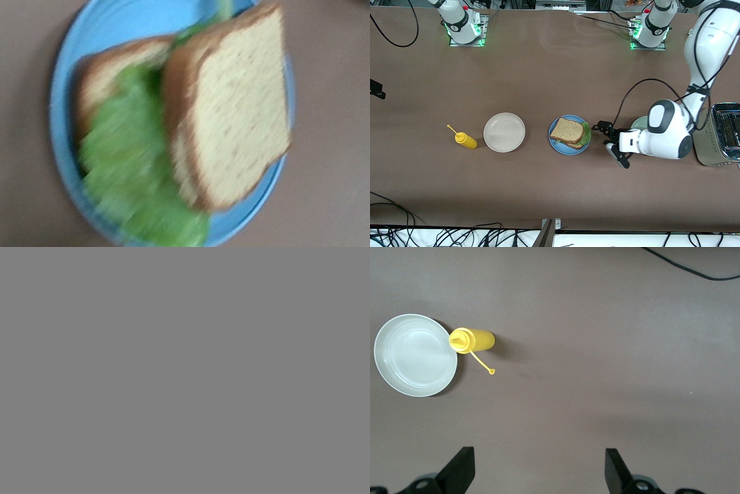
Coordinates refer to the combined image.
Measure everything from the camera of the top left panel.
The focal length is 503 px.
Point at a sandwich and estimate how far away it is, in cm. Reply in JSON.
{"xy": [225, 108], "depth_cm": 30.0}
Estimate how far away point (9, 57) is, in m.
0.298
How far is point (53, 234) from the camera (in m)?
0.312
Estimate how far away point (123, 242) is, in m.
0.316
